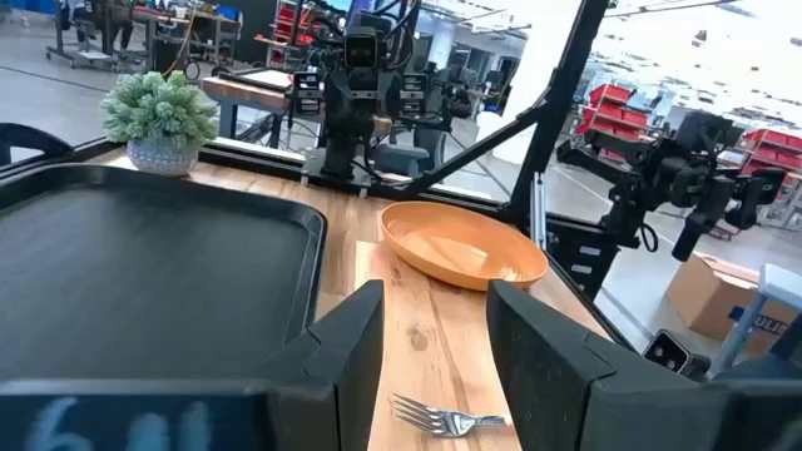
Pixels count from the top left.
What vertical jog, in the gripper's own frame, puts the fingertips in line with the fork at (446,424)?
1. 19 cm down
2. 19 cm up
Answer: 1.
Give the horizontal offset in the image from the fingertips to the tray at (159,267).
1. 25 cm to the right
2. 25 cm to the left
Answer: 2.
Which way should I jog the tool to line it up with the fork at (446,424), left or right?
1. right
2. left
Answer: 1.
Would the hand remain short of the fork at (446,424) following a 33 cm forward move along its axis?
1. Yes
2. No
Answer: 2.
Looking down the gripper's axis, how far ahead of the tips is the tray at (159,267)?
1. 27 cm
2. 50 cm
Answer: 1.
